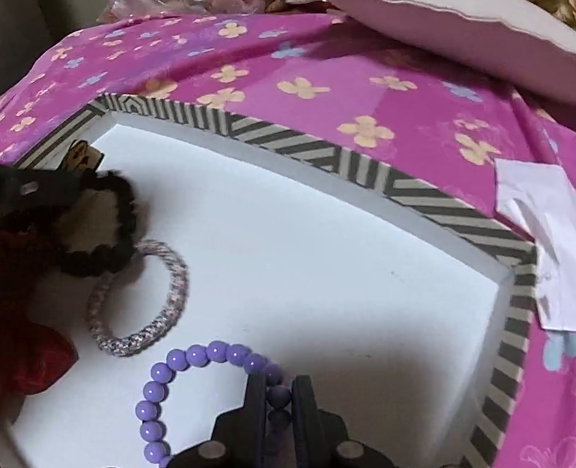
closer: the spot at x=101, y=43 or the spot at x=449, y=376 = the spot at x=449, y=376
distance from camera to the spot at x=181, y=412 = 11.9 centimetres
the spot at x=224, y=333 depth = 14.2 centimetres
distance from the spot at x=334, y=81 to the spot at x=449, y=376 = 27.2 centimetres
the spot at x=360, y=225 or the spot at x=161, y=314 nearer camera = the spot at x=161, y=314
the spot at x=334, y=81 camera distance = 29.8 centimetres
